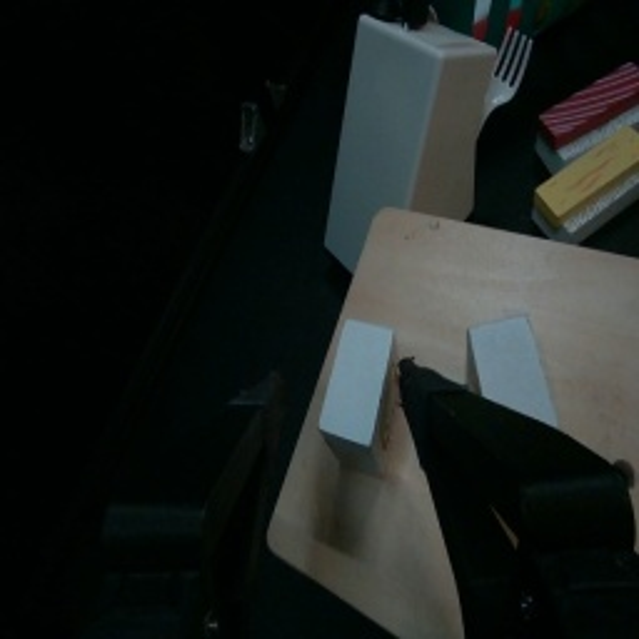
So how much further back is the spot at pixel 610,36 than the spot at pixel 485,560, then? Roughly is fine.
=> around 230 mm
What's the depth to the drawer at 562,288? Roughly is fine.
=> around 166 mm
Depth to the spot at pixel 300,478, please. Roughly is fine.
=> around 166 mm
